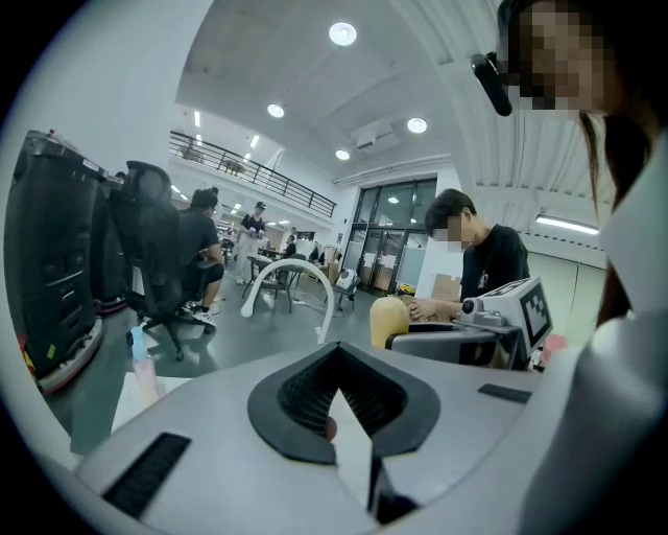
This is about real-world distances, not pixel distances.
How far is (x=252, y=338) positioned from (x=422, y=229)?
17.098ft

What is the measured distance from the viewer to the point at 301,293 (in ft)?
10.933

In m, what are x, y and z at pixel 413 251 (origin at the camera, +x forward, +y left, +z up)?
(4.809, -2.556, 0.467)

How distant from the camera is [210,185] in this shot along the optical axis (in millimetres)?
4035

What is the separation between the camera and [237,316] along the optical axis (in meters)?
1.563

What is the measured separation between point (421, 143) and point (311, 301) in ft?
19.172

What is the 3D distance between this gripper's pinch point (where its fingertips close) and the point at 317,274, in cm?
25.6

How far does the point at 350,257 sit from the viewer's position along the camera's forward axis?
656.6 centimetres

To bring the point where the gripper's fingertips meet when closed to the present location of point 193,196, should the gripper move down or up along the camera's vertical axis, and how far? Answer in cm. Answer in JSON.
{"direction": "up", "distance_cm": 60.4}

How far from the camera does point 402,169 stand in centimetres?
489.1

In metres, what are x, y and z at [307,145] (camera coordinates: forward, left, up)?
(5.457, 1.127, 4.870)

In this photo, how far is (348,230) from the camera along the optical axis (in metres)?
6.603

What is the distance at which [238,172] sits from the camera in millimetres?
4840

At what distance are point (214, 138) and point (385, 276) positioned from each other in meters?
8.544

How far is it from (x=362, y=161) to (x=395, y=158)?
1539 mm

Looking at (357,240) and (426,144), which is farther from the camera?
(357,240)

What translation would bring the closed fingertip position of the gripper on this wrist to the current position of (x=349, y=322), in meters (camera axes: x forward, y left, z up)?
(2.313, -0.214, -0.851)

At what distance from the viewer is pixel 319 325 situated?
6.727ft

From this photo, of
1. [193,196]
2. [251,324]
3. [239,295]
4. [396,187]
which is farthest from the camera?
[396,187]

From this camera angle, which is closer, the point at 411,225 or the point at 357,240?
the point at 411,225

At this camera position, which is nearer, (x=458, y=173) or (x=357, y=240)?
(x=458, y=173)

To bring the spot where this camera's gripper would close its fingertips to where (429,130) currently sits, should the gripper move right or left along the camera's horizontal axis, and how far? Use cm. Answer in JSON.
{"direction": "right", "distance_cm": 280.3}

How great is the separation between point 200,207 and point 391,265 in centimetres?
524.9

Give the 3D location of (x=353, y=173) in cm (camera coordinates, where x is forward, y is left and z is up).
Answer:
(625.7, -78.5, 397.7)

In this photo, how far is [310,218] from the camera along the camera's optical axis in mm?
6601

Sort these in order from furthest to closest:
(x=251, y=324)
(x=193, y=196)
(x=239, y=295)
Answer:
(x=239, y=295) > (x=251, y=324) > (x=193, y=196)

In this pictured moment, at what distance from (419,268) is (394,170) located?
364.3 centimetres
